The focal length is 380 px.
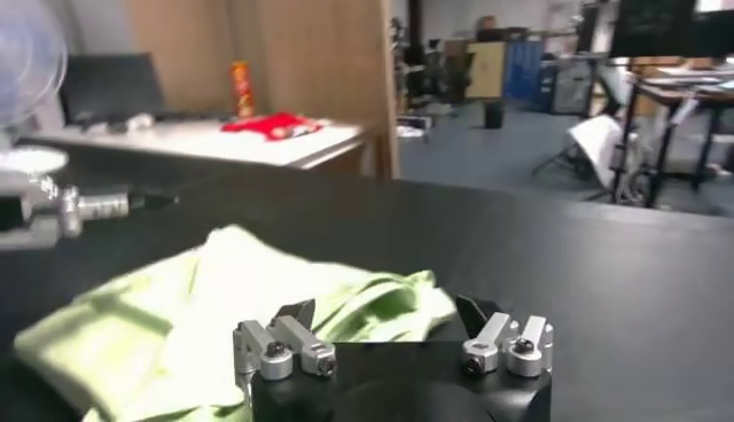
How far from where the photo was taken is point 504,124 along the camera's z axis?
511.8 cm

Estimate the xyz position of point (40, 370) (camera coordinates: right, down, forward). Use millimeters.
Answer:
(-247, 115, 281)

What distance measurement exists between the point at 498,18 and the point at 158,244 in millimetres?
7574

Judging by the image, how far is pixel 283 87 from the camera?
159.9 cm

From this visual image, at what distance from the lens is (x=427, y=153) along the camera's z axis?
13.239ft

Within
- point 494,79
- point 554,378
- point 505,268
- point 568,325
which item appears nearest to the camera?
point 554,378

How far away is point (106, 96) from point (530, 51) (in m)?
6.982

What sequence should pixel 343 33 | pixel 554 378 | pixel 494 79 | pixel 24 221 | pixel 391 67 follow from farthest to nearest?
pixel 494 79 → pixel 343 33 → pixel 391 67 → pixel 554 378 → pixel 24 221

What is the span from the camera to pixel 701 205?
7.843 feet

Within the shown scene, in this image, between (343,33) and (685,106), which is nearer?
(343,33)

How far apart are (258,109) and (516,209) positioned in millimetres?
1437

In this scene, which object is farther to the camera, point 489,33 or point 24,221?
point 489,33

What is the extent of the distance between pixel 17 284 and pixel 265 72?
137.0cm

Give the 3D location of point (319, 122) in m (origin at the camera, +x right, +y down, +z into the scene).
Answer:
(-0.164, -0.312, 1.240)

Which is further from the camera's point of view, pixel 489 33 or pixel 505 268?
pixel 489 33

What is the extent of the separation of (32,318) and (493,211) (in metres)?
0.531

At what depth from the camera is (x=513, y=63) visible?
22.329 feet

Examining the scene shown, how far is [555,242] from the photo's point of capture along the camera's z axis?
1.424 feet

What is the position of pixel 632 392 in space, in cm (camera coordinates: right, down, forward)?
(17.4, 11.6, 24.7)

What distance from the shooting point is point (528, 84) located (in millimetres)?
6866

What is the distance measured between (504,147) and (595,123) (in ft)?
3.910

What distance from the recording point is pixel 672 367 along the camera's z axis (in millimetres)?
264

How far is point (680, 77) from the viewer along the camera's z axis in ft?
7.256
